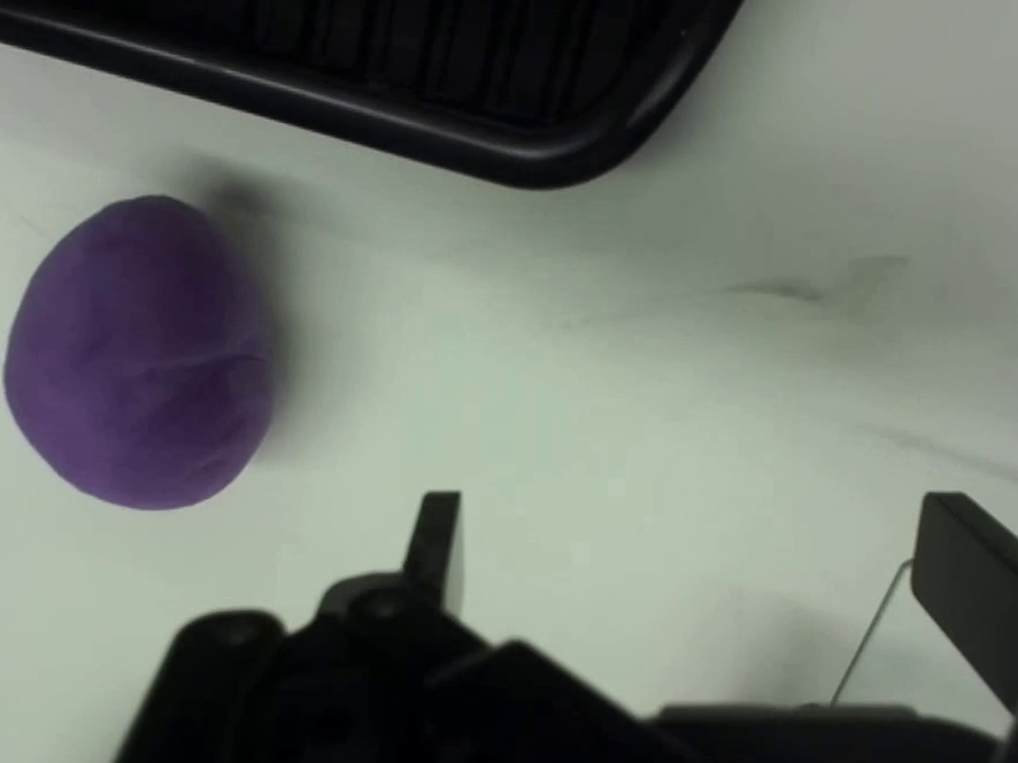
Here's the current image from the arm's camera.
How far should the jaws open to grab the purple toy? roughly 2.8 inches
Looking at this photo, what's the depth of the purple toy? roughly 8.2 inches
